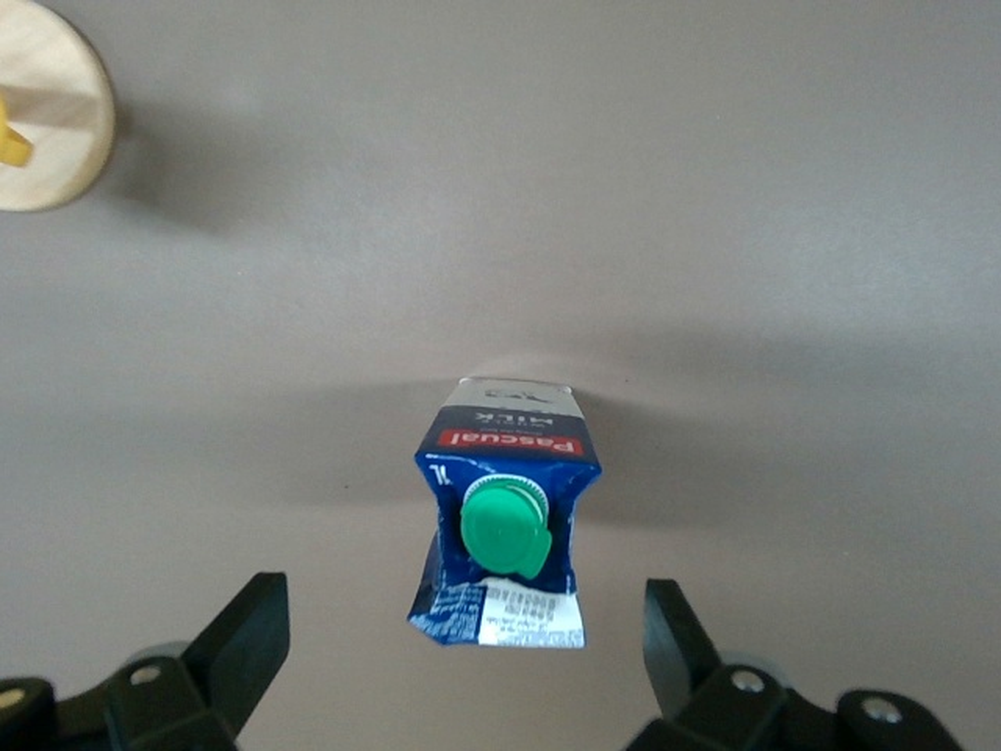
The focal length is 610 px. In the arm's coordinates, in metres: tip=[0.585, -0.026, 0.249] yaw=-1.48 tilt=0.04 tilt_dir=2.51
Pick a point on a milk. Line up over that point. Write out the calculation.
Milk: at (510, 510)
Where the gripper would land: (479, 545)
Offset right in the image: about 0.011 m
Offset up in the image: about 0.012 m
Image right, in the arm's axes = (cos(yaw), sin(yaw)) = (cos(-1.48), sin(-1.48)) = (0.091, -0.996)
Image up, in the arm's axes = (-sin(yaw), cos(yaw)) = (0.996, 0.091)
Move = offset right * image right + offset up * image up = 0.011 * (0.091, -0.996) + 0.012 * (0.996, 0.091) = (0.013, -0.010) m
New position = tip + move = (0.585, -0.026) + (0.013, -0.010) = (0.598, -0.036) m
Length of the move = sqrt(0.013^2 + (-0.010)^2) = 0.016 m
Lined up to begin with (within 0.02 m)? 0.016 < 0.02, so yes
